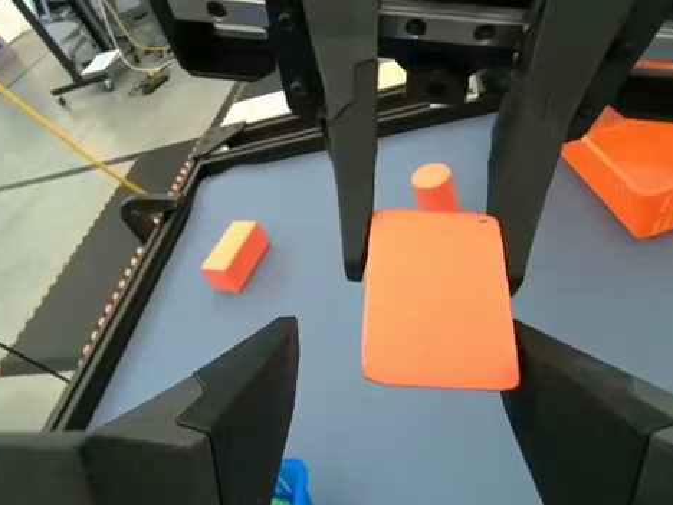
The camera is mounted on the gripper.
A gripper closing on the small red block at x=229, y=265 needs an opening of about 3.8 centimeters.
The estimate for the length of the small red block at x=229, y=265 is 6.8 centimeters.
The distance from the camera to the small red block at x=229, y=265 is 40.0 centimeters.
